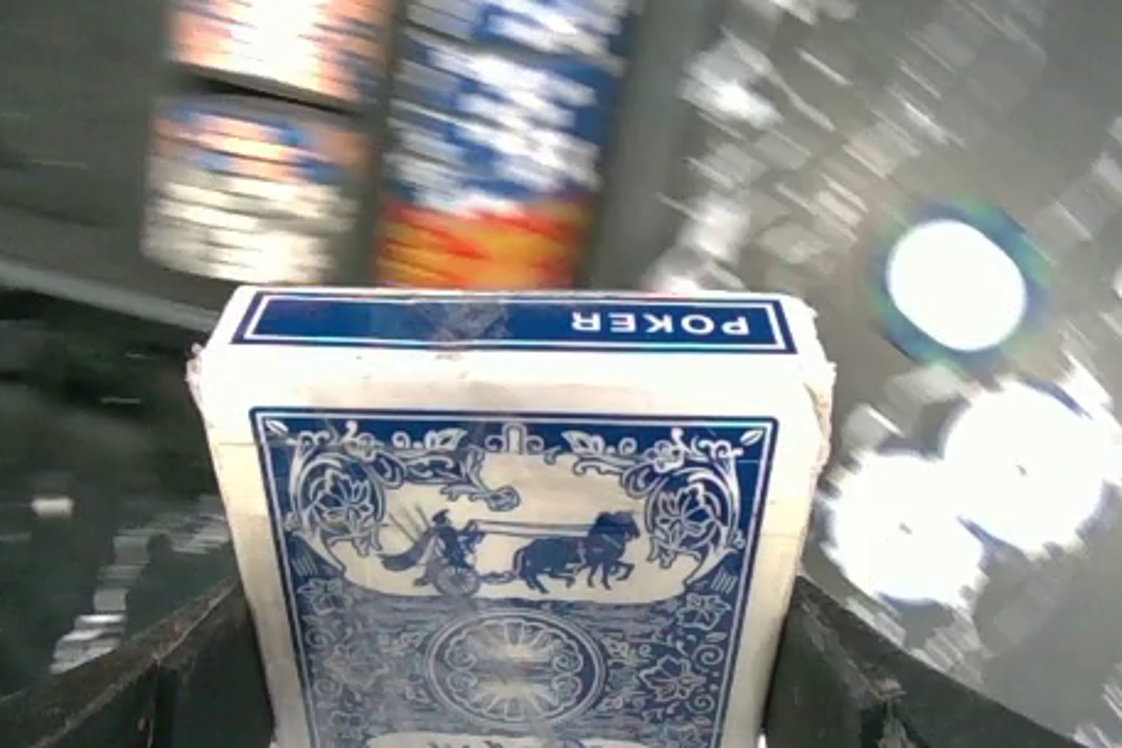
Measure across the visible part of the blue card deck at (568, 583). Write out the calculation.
Actual span ≈ 6.3 cm
Edge pixels: (244, 578), (787, 587)
Span in the image = √((787 − 244)² + (587 − 578)²) = 543 px
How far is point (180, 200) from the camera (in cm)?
22.9
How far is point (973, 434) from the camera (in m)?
0.260
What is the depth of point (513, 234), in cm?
21.9
